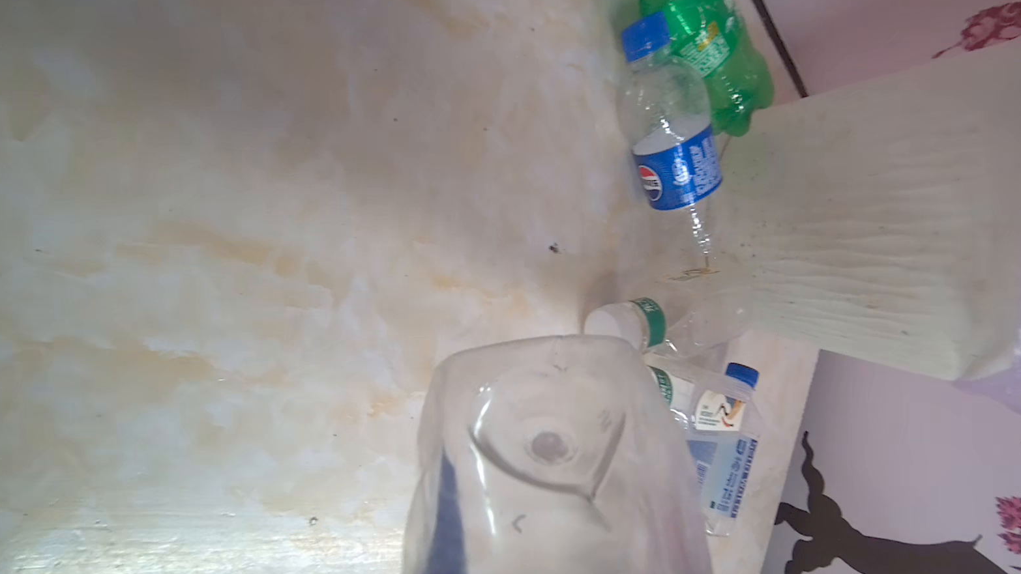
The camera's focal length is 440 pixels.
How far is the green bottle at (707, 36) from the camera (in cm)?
30.1
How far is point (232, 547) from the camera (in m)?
0.206
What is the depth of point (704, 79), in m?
0.319
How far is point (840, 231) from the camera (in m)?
0.334
